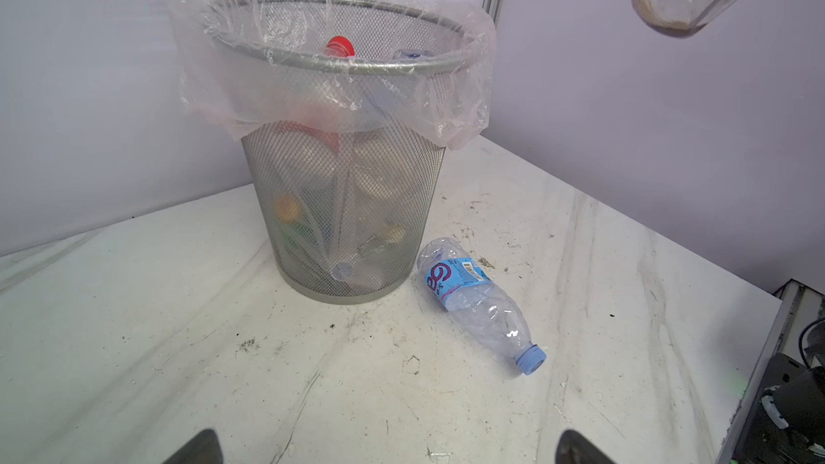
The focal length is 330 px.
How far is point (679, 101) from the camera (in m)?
0.591
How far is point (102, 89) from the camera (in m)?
0.446
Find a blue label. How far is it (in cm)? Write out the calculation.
Position in the image: (454, 273)
Opposite edges: (431, 290), (476, 264)
Size in the image = √((476 − 431)² + (290 − 264)²) = 52 px
True size ≈ 7.1 cm
Depth = focal length × true size / size in the image = 330 × 7.1 / 52 = 45.1 cm
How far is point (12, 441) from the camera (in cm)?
30.3
